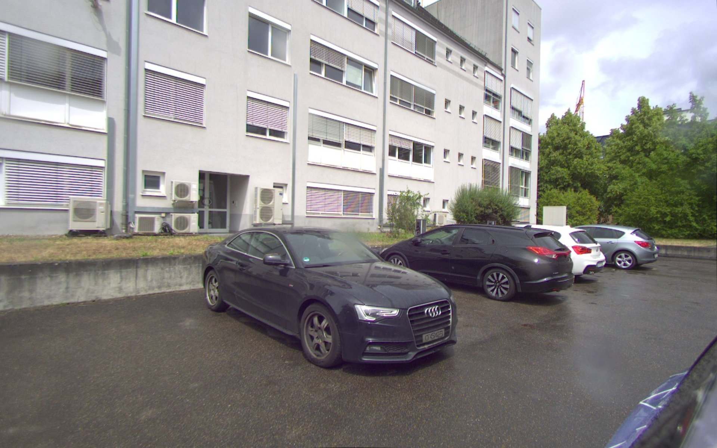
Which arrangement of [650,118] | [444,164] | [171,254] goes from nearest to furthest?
[171,254], [444,164], [650,118]

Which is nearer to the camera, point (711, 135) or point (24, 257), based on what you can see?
point (24, 257)

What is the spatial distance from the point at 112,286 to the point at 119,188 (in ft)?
19.5

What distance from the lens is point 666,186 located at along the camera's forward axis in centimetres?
2299

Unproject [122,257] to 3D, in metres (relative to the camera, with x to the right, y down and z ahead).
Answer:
(-4.05, 0.63, 6.50)

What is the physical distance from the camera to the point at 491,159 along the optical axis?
89.7 feet

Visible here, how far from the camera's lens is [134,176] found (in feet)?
37.4

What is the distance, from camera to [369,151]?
61.2 feet

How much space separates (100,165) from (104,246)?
4.26 m

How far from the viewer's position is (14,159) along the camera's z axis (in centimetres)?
953

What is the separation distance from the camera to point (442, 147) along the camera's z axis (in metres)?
22.9

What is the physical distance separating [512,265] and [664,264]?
11.1 meters

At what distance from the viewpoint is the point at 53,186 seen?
33.2 feet

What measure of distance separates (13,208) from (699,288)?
57.0 ft

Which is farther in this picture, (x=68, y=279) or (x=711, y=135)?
(x=711, y=135)

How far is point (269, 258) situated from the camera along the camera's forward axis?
4.46 metres

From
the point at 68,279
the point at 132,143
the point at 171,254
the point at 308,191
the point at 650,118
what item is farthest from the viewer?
the point at 650,118

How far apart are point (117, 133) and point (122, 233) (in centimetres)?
303

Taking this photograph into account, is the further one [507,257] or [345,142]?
[345,142]

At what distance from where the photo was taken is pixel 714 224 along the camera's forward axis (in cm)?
2126

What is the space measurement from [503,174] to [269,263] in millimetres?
27500

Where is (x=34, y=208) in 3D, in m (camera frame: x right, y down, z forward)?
(-8.45, -0.28, 9.80)

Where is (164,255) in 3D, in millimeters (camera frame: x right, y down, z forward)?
(-3532, 644, 6913)
